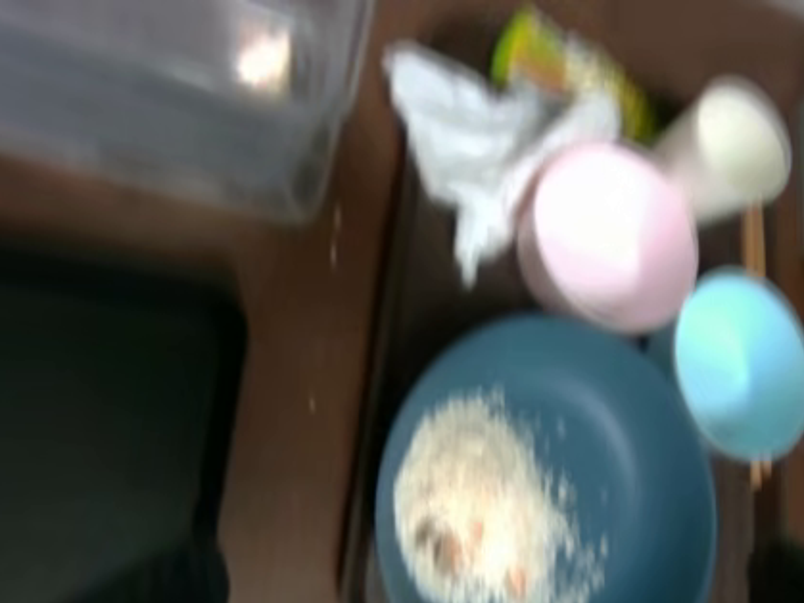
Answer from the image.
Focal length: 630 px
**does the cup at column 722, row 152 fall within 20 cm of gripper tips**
no

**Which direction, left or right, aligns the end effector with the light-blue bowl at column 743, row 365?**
right

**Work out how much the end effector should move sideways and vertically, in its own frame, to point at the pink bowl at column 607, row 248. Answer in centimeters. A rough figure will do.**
8 right, 6 down

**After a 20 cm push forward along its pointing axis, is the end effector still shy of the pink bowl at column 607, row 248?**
yes

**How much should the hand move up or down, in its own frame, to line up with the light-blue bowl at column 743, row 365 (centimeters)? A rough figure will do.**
14 down

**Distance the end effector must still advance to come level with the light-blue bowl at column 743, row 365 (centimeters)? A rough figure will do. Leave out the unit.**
33

